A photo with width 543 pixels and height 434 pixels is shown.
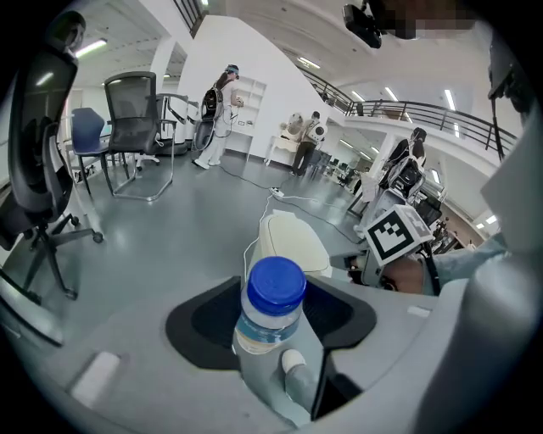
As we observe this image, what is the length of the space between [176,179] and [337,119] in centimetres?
637.8

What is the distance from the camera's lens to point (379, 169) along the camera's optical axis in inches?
129.75

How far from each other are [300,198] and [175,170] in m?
1.861

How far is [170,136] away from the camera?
162.6cm

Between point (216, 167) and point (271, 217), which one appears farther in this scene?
point (216, 167)

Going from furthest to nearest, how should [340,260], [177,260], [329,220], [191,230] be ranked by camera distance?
[329,220]
[191,230]
[177,260]
[340,260]

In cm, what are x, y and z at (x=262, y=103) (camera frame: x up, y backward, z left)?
(271.7, -256.6, 19.6)

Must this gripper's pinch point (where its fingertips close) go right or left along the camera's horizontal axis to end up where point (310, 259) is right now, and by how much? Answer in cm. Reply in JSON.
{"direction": "right", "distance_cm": 11.1}

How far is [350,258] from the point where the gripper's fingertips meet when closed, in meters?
0.176

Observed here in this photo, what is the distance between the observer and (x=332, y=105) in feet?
14.063

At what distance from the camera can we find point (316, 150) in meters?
3.463

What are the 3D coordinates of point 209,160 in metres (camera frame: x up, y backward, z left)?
(0.903, -1.940, 1.012)

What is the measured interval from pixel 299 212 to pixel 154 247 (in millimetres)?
1437

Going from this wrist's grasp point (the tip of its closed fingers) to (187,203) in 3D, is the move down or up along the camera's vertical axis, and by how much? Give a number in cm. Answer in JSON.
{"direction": "up", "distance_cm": 15.7}

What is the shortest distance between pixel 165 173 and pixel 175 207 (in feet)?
2.662

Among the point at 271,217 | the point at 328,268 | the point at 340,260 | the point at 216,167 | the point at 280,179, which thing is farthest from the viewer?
the point at 280,179

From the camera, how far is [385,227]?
0.484 feet

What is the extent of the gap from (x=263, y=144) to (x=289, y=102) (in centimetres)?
132.5

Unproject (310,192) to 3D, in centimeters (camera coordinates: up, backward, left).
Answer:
(42.1, -241.0, -76.4)

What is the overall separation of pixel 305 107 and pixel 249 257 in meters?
3.967

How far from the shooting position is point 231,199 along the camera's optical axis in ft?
4.292

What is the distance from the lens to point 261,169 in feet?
8.958

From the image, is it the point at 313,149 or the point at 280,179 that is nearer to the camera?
the point at 280,179

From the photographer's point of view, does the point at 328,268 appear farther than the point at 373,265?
Yes

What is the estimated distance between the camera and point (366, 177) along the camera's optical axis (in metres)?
1.864

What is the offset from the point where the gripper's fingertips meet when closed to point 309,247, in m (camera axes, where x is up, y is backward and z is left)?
(-0.056, -0.293, -0.118)

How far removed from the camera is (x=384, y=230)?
14.8cm
